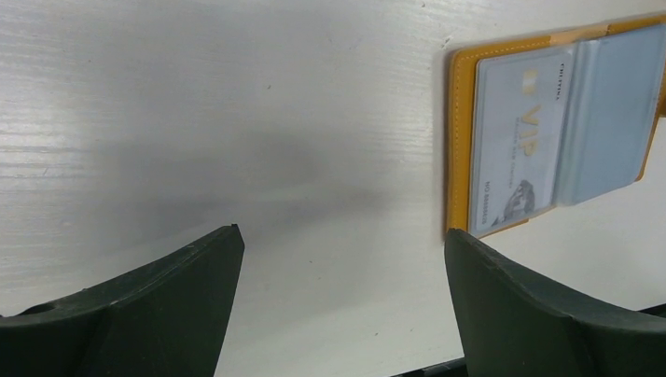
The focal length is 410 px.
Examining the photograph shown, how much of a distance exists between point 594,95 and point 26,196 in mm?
252

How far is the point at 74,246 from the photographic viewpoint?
14.9 cm

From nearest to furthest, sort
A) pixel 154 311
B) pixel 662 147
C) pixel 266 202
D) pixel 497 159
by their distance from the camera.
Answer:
1. pixel 154 311
2. pixel 266 202
3. pixel 497 159
4. pixel 662 147

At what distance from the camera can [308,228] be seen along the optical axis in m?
0.182

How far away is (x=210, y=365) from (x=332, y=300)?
91 millimetres

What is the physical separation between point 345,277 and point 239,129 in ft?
0.300

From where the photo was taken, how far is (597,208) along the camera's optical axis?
26.3cm

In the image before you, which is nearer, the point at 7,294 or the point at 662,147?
the point at 7,294

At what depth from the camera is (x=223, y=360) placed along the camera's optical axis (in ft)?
0.633

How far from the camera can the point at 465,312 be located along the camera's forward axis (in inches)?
4.63

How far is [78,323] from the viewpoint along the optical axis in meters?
0.066

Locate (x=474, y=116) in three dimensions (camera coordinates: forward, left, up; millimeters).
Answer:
(183, -65, 33)

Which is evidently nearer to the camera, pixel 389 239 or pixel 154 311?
pixel 154 311

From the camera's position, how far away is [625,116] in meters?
0.219

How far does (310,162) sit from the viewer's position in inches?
6.71

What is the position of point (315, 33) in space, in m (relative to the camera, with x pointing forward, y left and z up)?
(0.151, 0.006, 0.058)

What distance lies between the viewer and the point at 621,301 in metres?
0.328

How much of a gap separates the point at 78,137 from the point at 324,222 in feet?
0.322

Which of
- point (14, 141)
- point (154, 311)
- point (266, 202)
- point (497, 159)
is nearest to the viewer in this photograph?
point (154, 311)

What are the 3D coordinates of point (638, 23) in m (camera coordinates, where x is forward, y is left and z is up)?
(0.205, -0.163, 0.088)

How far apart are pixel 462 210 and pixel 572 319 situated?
0.143 metres

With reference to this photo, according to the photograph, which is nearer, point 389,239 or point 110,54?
point 110,54

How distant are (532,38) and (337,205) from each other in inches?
4.73
